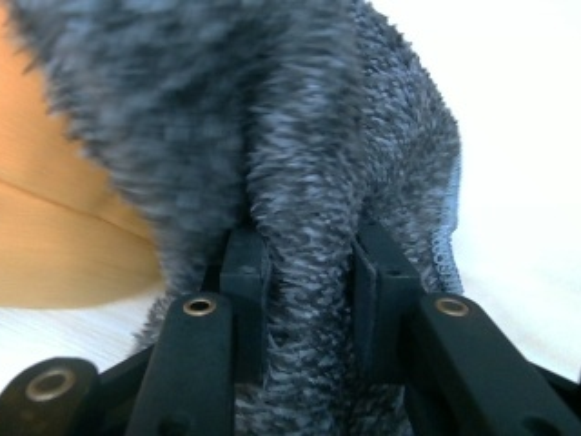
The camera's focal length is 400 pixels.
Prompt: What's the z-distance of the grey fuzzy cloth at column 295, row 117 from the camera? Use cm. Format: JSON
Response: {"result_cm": 8.7}

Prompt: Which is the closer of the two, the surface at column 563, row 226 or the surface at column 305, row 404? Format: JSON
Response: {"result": "surface at column 305, row 404"}

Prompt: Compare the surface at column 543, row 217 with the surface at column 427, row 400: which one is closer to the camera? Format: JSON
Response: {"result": "surface at column 427, row 400"}

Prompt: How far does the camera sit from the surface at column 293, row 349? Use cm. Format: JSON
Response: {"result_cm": 8.6}

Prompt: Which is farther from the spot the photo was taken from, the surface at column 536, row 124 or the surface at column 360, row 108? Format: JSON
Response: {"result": "surface at column 536, row 124"}

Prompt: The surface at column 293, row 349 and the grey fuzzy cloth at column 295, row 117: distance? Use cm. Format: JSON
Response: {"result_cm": 5.1}

